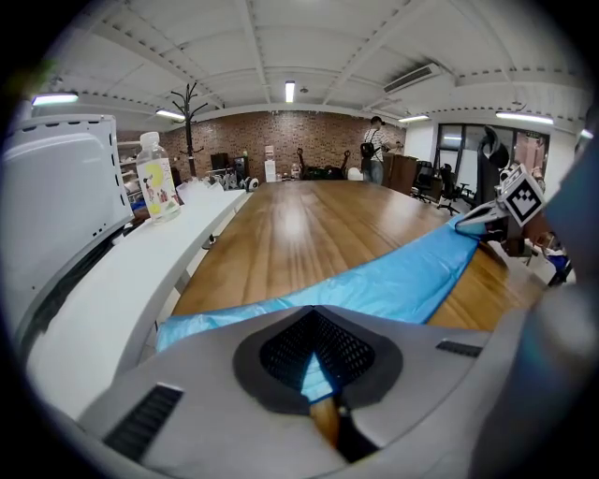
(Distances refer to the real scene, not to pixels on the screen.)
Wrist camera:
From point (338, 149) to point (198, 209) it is 4859 mm.
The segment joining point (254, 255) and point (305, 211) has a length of 172 mm.
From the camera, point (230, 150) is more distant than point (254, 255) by 3346 mm.
